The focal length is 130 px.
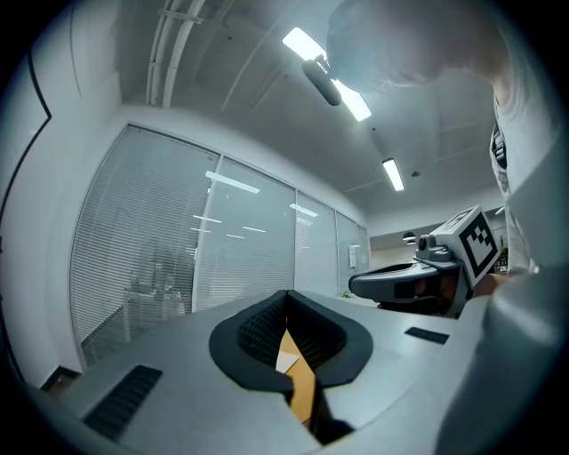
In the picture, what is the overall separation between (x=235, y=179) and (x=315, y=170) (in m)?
1.779

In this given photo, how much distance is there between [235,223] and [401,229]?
14.756 ft

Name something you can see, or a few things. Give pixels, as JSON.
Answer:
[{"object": "table", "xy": [302, 391]}]

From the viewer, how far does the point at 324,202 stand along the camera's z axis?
252.6 cm

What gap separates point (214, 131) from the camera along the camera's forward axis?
136.9 centimetres

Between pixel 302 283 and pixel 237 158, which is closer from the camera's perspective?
pixel 237 158

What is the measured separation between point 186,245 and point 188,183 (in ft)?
1.962

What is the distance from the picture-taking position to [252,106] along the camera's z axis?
68.53 inches

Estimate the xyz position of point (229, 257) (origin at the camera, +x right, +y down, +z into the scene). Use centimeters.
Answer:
(-53.9, 31.5, 125.3)

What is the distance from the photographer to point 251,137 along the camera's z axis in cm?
172.5

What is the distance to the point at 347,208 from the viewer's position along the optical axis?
3.256 metres

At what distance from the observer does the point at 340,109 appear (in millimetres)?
1849

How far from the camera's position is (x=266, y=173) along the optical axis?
173.4 cm

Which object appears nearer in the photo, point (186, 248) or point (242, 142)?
point (186, 248)

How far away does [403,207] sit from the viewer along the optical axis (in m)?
3.388

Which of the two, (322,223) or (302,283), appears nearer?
(302,283)

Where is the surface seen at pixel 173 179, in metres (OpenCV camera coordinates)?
(-1.042, -0.430, 1.021)

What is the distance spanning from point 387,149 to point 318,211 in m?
2.287
